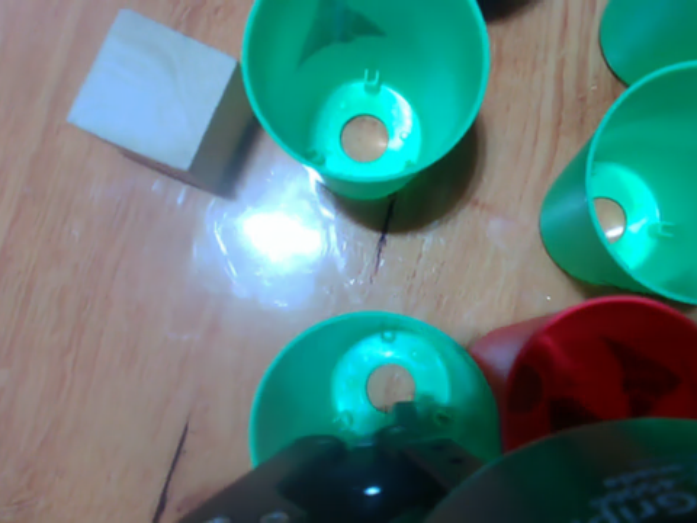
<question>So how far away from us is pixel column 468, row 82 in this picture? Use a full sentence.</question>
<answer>Looking through the camera, pixel column 468, row 82 is about 0.221 meters away.</answer>
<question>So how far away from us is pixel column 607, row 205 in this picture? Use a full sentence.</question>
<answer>Looking through the camera, pixel column 607, row 205 is about 0.291 meters away.</answer>
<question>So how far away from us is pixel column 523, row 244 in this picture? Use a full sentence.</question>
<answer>Looking through the camera, pixel column 523, row 244 is about 0.292 meters away.</answer>
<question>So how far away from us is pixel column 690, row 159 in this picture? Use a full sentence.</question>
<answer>Looking through the camera, pixel column 690, row 159 is about 0.256 meters away.</answer>
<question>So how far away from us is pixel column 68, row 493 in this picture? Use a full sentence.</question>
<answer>Looking through the camera, pixel column 68, row 493 is about 0.294 meters away.</answer>
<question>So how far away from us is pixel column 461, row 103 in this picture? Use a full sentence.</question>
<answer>Looking through the camera, pixel column 461, row 103 is about 0.231 meters away.</answer>
